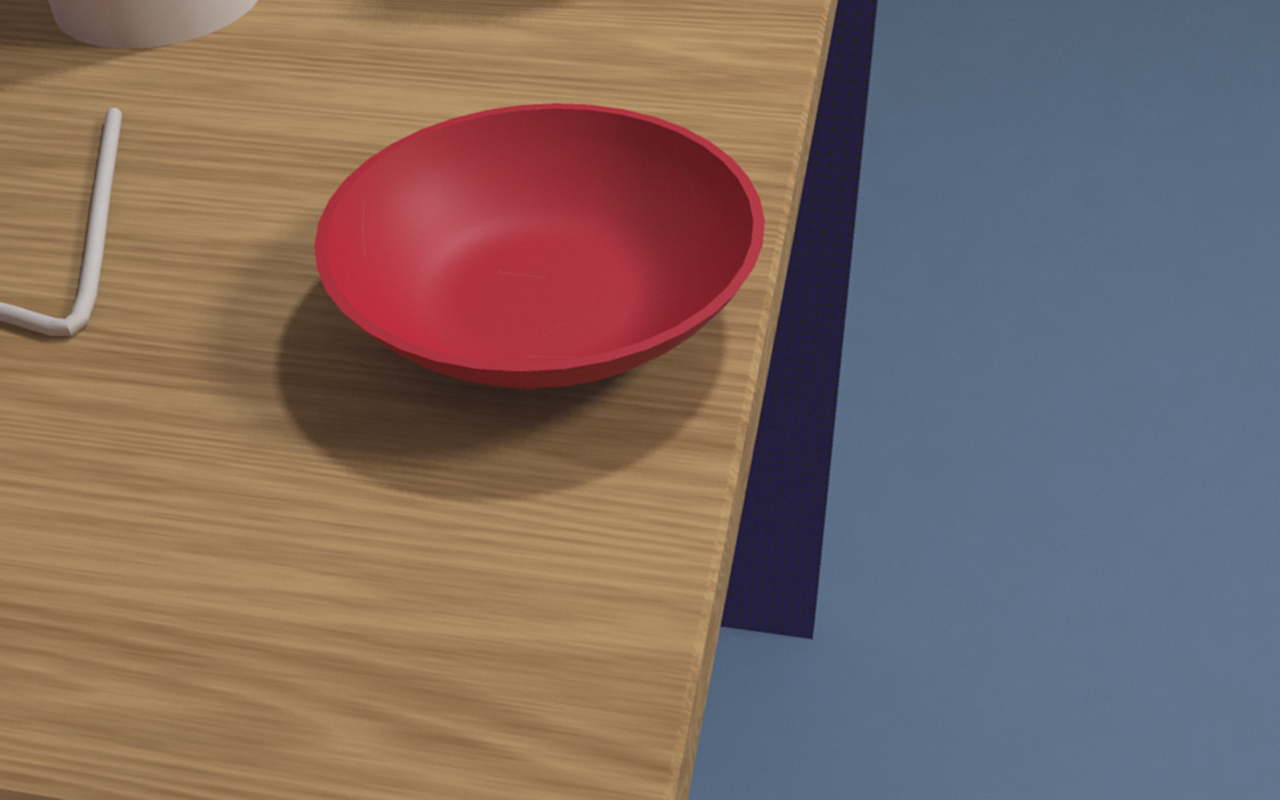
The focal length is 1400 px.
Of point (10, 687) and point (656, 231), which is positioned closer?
point (10, 687)

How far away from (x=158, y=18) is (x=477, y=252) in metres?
0.179

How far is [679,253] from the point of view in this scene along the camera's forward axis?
1.273 feet

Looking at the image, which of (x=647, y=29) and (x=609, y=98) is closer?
(x=609, y=98)

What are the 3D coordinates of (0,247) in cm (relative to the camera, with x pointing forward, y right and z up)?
(41.1, -18.8, 4.5)

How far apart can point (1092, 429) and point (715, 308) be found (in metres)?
1.276

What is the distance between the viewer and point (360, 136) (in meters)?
0.450

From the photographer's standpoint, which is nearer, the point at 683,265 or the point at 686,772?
the point at 686,772

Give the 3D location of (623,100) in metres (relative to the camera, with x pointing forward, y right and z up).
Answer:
(0.463, -0.005, 0.099)

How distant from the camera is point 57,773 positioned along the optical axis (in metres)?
0.280

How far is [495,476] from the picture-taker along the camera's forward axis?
1.109 ft

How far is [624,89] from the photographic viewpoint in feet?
1.535

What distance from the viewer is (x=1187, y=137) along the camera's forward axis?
1.935 metres

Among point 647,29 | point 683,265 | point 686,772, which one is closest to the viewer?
point 686,772

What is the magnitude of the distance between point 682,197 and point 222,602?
168 millimetres

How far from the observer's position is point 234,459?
13.55 inches

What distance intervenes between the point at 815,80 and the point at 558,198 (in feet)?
0.391

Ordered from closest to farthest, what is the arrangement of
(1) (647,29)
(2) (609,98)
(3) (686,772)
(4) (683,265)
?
(3) (686,772)
(4) (683,265)
(2) (609,98)
(1) (647,29)

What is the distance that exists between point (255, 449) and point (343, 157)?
0.130 meters

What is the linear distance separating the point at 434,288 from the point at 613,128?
7.1 cm

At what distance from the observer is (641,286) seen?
1.260 feet

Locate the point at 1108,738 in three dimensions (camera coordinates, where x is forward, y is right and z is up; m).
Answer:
(1.238, 0.415, -0.300)

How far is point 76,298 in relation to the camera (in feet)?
1.267
